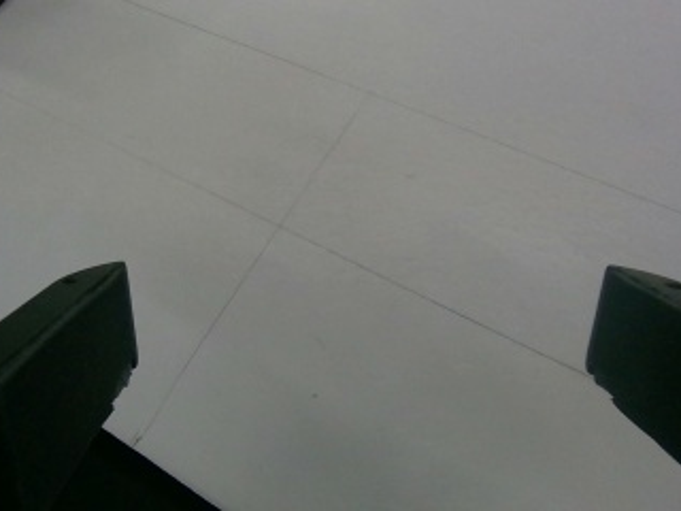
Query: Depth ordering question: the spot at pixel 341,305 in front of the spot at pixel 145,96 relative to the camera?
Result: Yes.
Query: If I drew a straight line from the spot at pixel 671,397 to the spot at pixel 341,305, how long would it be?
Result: 13.3 centimetres.
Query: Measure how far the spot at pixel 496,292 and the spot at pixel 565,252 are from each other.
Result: 3.8 centimetres.
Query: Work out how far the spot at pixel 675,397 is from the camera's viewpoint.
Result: 7.5 centimetres.
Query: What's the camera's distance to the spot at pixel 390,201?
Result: 22.0 centimetres.
